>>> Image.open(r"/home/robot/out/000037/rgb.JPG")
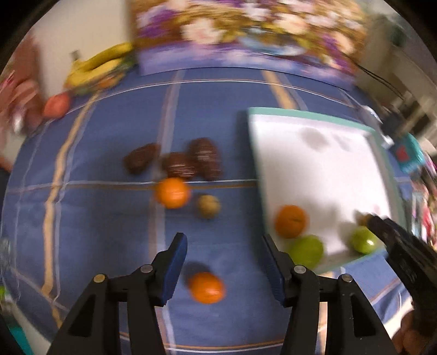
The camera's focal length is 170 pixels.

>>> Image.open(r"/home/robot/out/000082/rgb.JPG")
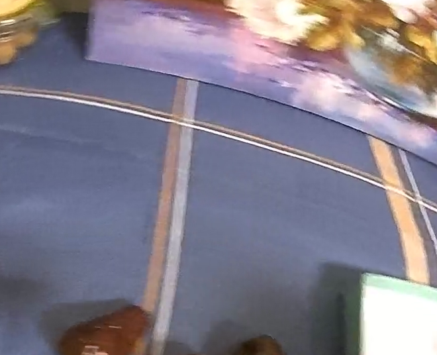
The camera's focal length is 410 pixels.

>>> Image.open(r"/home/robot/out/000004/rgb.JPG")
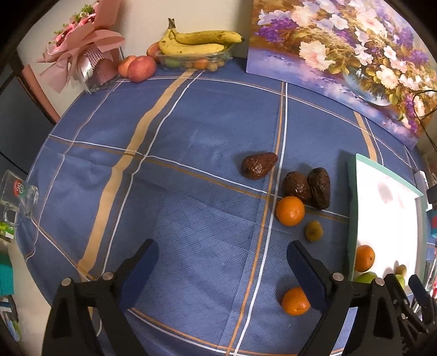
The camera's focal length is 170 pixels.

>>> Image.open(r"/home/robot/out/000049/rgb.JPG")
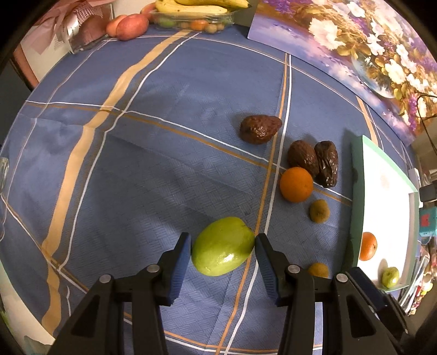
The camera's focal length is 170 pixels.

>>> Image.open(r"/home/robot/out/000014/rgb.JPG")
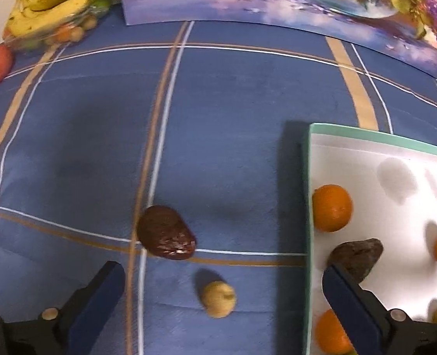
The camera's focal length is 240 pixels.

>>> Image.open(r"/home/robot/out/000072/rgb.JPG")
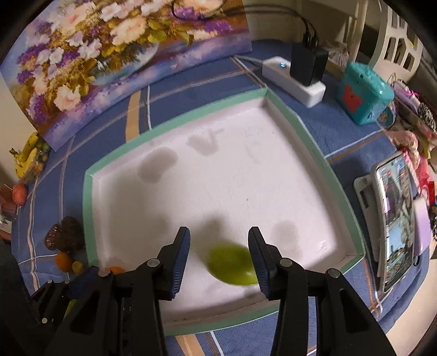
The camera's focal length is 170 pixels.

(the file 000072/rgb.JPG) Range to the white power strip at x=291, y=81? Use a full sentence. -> From the lens, the white power strip at x=291, y=81 is about 20.4 cm away.
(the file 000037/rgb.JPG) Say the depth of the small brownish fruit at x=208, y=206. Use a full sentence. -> From where the picture was taken, the small brownish fruit at x=208, y=206 is about 18.2 cm away.
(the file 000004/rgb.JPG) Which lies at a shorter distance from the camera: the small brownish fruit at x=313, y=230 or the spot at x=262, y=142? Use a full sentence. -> The small brownish fruit at x=313, y=230 and the spot at x=262, y=142 differ in depth, and the closer of them is the small brownish fruit at x=313, y=230.
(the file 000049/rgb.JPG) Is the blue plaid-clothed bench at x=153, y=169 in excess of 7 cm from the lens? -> Yes
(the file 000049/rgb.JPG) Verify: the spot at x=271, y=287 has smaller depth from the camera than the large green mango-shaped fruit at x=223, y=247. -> Yes
